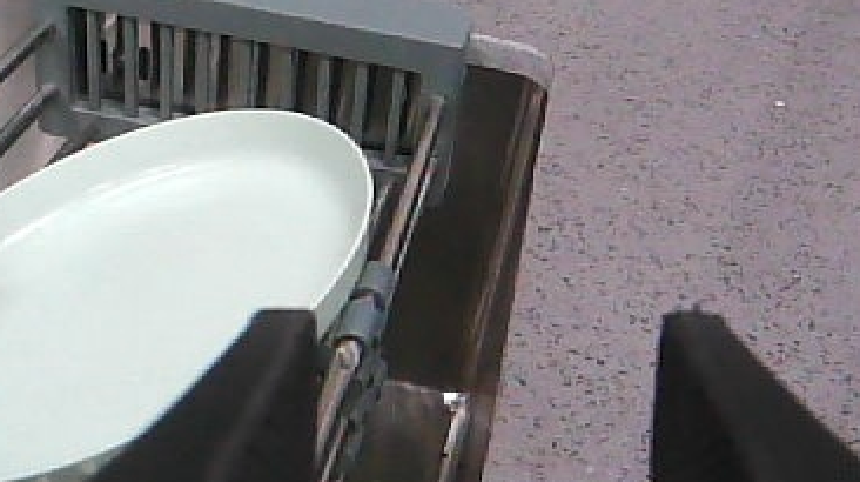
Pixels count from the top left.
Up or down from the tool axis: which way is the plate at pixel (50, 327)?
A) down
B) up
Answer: A) down
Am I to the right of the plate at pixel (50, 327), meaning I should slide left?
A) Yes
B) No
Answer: A) Yes
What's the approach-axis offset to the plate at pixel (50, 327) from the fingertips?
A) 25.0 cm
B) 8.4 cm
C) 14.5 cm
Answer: A) 25.0 cm
